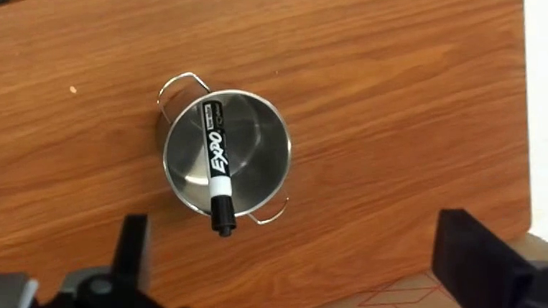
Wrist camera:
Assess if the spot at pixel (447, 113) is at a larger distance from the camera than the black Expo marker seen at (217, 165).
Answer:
yes
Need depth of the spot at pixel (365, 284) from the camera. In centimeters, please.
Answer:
Maybe 54 cm.
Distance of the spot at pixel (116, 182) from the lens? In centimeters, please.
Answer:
Around 43 cm.
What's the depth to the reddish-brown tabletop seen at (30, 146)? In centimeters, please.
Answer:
Depth: 40 cm.
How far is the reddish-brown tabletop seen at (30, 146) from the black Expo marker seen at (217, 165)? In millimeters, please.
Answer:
Somewhere around 150 mm.
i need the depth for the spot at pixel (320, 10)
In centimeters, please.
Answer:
The camera is 45 cm from the spot at pixel (320, 10).
